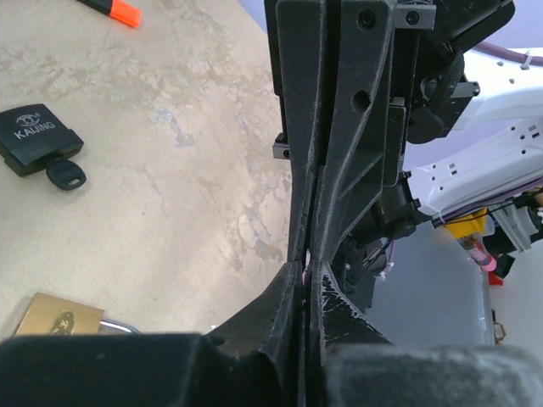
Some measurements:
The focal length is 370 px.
How far past the fingertips, in the pointing direction, is the black padlock located at 28,136?
16.5 cm
Side of the black padlock located at 28,136 with respect to the end effector: left or right?
left
